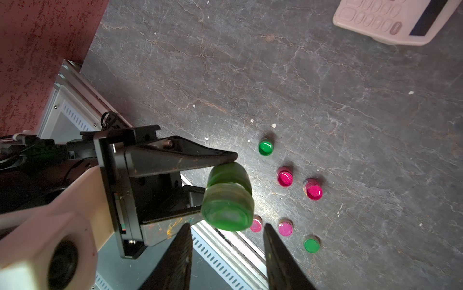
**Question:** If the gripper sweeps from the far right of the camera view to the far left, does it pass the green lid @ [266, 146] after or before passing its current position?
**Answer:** before

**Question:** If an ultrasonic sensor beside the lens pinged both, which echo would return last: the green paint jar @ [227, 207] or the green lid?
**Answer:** the green lid

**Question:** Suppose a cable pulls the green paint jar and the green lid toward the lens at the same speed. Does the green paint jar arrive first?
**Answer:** yes

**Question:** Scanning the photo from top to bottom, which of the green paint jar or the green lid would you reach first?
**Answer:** the green lid

